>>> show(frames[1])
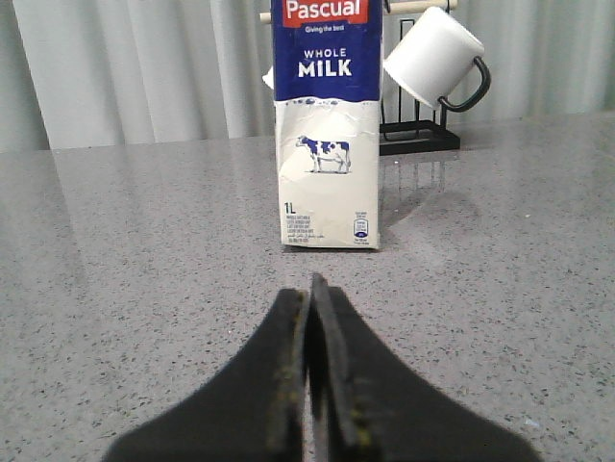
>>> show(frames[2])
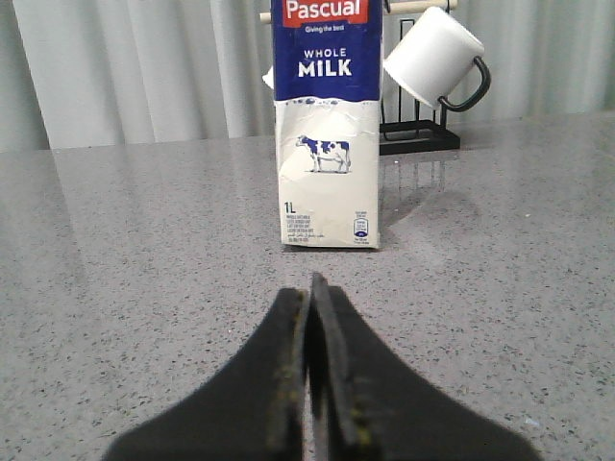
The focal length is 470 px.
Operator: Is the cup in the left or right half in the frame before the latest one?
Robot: right
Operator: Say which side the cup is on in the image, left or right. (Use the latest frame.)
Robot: right
